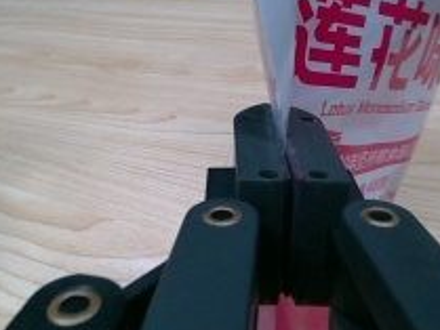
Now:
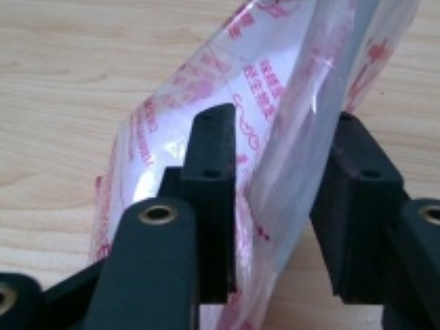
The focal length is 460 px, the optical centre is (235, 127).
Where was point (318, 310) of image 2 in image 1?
out of view
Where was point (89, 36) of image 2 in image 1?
[156, 74]
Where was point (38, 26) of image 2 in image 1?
[106, 63]
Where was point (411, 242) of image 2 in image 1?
on the gripper
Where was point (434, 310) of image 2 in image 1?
on the gripper
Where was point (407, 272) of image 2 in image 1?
on the gripper
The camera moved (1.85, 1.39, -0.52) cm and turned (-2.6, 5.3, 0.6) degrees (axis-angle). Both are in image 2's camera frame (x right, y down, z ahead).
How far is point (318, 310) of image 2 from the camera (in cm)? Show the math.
Same point in image 1: out of view, so can't triangulate
Depth: about 17.2 cm
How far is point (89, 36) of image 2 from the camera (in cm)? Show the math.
Same point in image 1: (156, 74)
Lens distortion: small
With the camera's turn undone = (156, 74) rotated by (2.6, -5.3, -0.6) degrees = (110, 52)
Disparity in x = 110 - 89 = 21 px
Pixels from centre = 110 - 235 = -125 px
Depth = (focal length * move right - pixels from centre * move ahead) / disparity = (460 * 1.85 - (-125) * (-0.52)) / 21 = (851 - 65) / 21 = 786 / 21 = 37.4 cm
